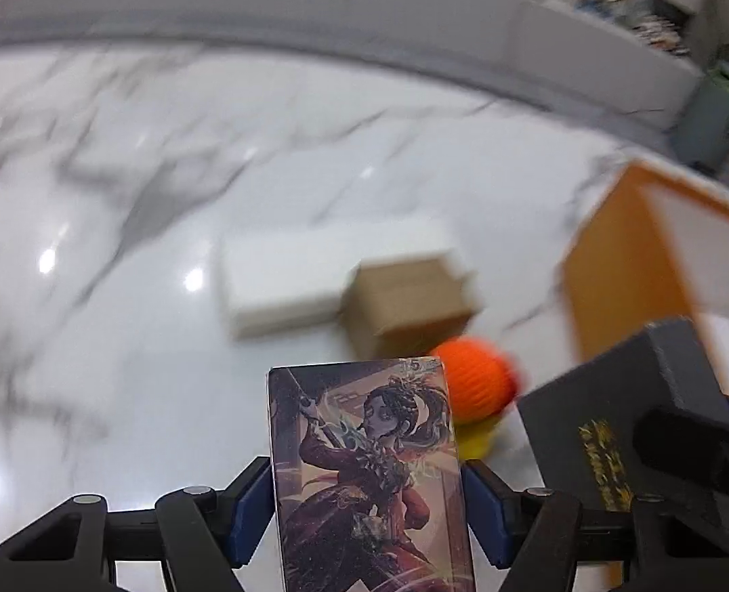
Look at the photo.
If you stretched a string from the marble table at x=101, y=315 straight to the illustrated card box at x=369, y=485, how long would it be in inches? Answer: 9.4 in
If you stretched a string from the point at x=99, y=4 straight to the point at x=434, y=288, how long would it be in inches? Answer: 72.4 in
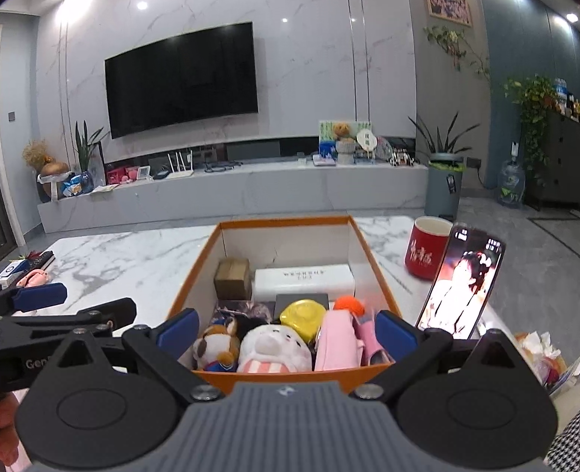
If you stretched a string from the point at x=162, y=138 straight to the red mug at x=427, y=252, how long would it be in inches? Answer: 81.8 in
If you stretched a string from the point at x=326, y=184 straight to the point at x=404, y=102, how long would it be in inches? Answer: 35.8 in
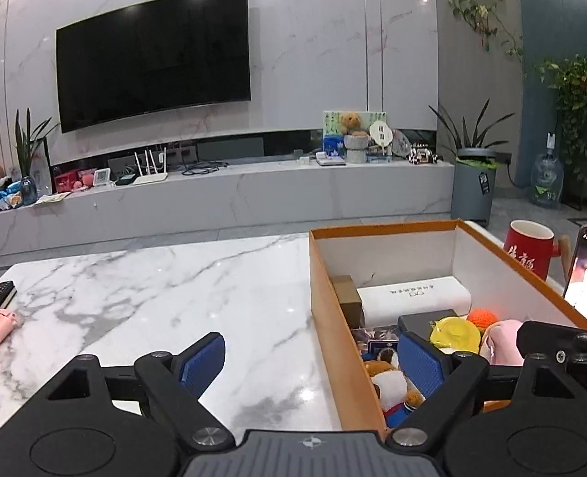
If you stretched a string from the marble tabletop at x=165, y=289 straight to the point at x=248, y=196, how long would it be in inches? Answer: 52.7 in
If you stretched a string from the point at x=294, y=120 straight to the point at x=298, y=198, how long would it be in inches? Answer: 19.1 in
